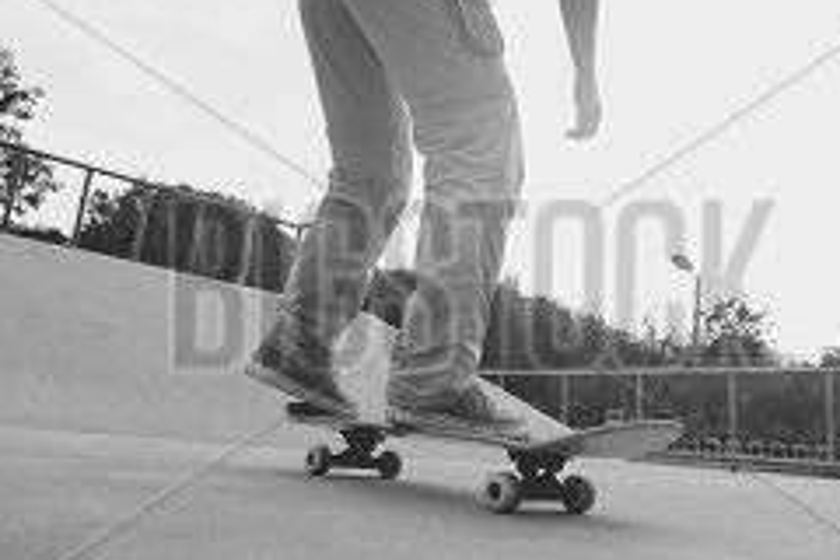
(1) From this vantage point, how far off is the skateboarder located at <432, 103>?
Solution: Approx. 172.3 centimetres.
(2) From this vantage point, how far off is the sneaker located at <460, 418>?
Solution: Approx. 171.7 centimetres.
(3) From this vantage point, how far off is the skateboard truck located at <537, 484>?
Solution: Approx. 170.8 centimetres.
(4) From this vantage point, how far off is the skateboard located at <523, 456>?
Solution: Approx. 171.1 centimetres.
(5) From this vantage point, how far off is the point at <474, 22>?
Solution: Approx. 171.3 centimetres.
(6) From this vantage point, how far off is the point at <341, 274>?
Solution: Approx. 193.5 centimetres.
